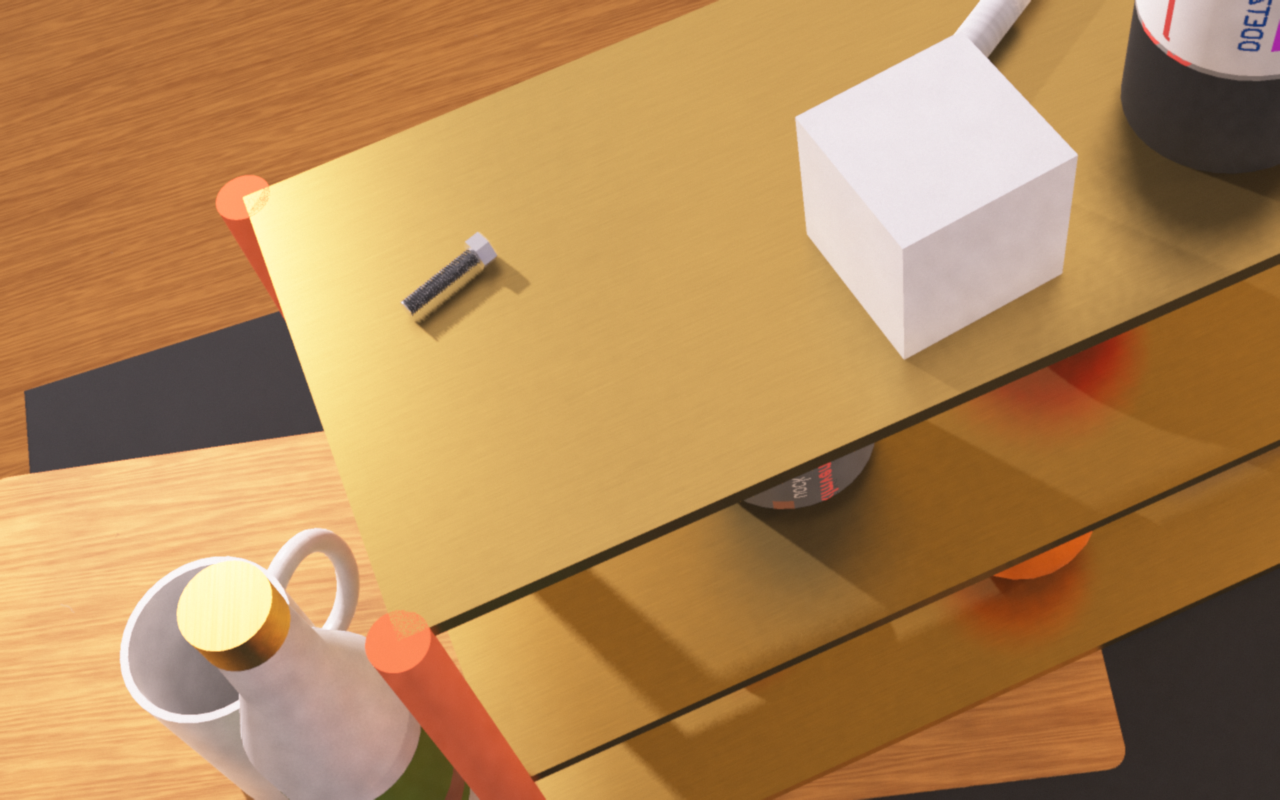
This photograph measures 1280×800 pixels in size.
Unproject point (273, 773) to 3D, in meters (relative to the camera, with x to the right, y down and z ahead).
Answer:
(-0.126, 0.129, 0.547)

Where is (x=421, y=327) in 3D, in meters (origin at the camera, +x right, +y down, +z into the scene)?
(-0.066, -0.022, 0.480)

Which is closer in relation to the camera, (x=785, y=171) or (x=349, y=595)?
(x=785, y=171)

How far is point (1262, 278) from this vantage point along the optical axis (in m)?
0.596

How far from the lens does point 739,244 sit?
478mm

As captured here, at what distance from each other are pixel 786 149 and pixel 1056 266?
9.4cm

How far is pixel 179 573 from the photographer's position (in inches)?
24.82

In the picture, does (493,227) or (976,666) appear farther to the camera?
(976,666)

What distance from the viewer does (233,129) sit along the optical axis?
2141 millimetres

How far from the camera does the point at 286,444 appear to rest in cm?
79.0

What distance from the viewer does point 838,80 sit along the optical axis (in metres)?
0.505

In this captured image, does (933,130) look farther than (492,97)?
No

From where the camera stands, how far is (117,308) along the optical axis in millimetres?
2012

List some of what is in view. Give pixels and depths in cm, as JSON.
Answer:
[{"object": "block", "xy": [935, 192], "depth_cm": 41.1}]

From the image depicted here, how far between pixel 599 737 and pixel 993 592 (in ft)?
0.733

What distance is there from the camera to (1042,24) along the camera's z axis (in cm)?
50.4

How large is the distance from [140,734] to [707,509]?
0.395m

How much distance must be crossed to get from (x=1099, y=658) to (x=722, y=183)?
0.999ft
